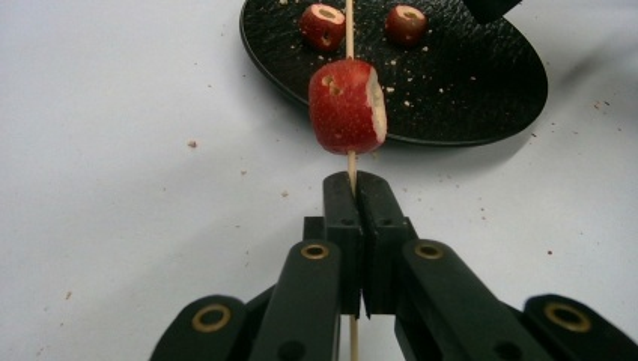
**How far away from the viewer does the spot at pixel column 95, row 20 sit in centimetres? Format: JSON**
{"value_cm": 22.1}

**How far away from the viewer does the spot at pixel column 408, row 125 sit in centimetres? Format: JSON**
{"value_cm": 17.5}

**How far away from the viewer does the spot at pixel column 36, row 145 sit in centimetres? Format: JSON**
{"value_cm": 15.8}

